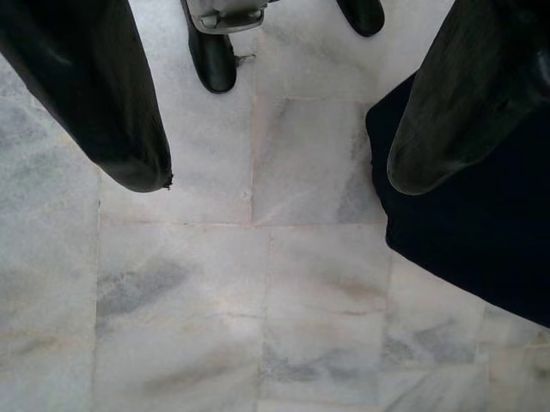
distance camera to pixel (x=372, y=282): 71.7 centimeters
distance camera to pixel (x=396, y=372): 77.6 centimeters
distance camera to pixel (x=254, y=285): 67.2 centimeters
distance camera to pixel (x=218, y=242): 64.8 centimeters
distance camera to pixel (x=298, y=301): 68.7 centimeters
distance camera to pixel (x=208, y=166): 60.2 centimeters
